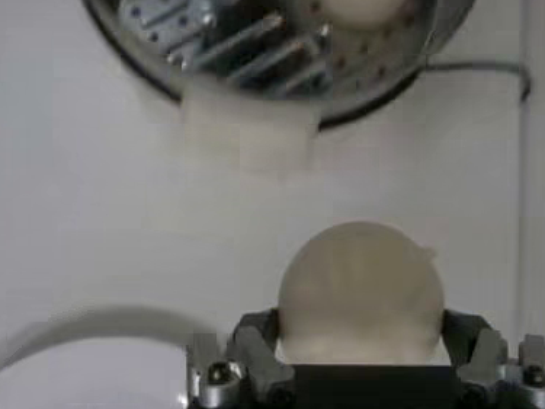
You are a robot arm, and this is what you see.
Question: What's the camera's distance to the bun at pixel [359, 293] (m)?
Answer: 0.218 m

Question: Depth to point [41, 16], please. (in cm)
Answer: 50.4 cm

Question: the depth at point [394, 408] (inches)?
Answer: 5.5 in

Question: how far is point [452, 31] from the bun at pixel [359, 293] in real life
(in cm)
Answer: 19.0 cm

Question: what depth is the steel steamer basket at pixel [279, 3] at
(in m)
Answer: 0.371 m

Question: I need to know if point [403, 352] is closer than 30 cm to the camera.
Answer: yes

